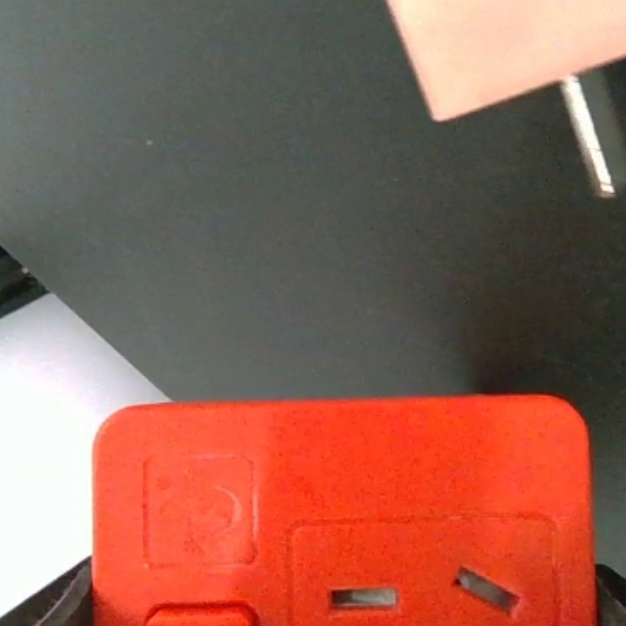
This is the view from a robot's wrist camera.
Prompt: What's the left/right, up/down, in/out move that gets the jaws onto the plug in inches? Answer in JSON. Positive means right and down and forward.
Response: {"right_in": 0.0, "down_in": -0.8, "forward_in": -0.7}

